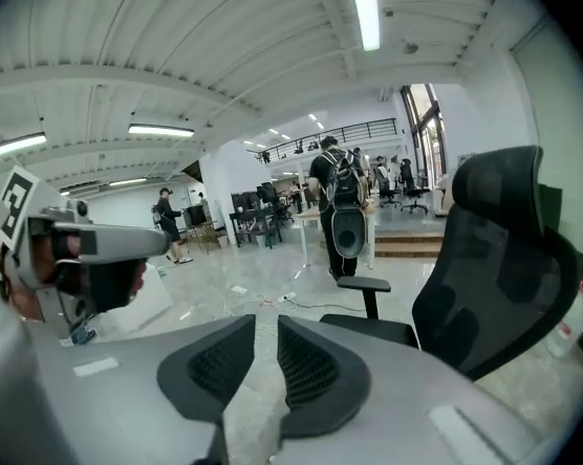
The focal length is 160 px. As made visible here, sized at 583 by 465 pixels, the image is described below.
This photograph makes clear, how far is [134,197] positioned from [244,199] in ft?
14.16

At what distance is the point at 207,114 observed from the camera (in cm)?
241.8

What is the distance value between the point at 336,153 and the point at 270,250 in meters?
2.27

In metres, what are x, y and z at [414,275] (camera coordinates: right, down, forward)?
(1.496, 0.498, 1.662)

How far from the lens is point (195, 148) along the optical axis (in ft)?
11.53

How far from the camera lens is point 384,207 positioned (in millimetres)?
4353

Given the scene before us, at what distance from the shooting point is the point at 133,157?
2850 millimetres

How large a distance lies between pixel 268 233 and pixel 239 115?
2588 mm

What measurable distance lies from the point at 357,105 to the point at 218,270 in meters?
8.67

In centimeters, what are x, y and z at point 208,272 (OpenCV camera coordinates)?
(-151.5, 74.1, 258.7)

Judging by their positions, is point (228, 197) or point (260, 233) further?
point (228, 197)

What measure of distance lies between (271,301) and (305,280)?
0.55 m

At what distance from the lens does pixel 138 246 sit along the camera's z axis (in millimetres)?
94

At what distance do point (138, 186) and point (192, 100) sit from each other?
15.013 feet

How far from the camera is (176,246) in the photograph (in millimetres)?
3333

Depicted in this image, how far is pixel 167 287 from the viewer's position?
7.084 ft

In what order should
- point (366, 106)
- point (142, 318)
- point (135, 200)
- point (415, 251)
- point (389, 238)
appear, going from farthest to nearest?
point (366, 106) > point (135, 200) > point (389, 238) > point (415, 251) > point (142, 318)

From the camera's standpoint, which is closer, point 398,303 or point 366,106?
point 398,303

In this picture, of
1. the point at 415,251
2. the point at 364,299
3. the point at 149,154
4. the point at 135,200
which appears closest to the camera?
the point at 364,299

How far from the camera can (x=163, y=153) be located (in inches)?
132.88

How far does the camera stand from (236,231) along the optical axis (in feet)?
13.47

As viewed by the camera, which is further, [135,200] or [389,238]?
[135,200]

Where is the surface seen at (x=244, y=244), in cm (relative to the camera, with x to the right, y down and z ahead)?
(-122.2, 31.5, 401.4)
